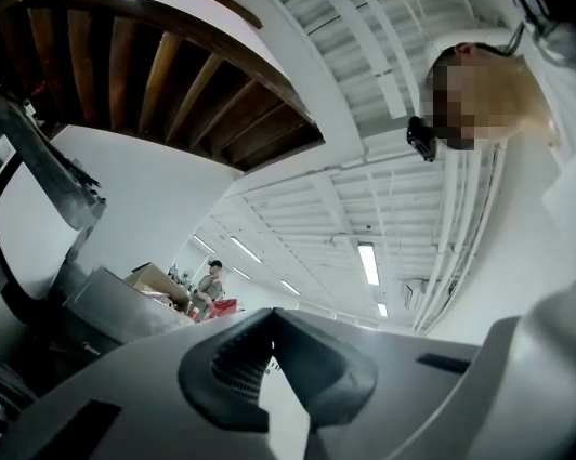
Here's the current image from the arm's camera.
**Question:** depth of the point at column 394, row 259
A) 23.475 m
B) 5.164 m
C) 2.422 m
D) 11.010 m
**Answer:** C

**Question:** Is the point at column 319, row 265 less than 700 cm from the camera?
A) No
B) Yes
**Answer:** B

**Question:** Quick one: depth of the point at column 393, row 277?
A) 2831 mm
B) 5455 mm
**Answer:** A

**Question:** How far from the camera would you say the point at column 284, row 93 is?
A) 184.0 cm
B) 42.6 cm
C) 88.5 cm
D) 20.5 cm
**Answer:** C

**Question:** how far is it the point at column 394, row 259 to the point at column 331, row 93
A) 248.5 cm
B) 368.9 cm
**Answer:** A

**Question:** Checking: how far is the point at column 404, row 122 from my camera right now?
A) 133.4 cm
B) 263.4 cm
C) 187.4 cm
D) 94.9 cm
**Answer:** D

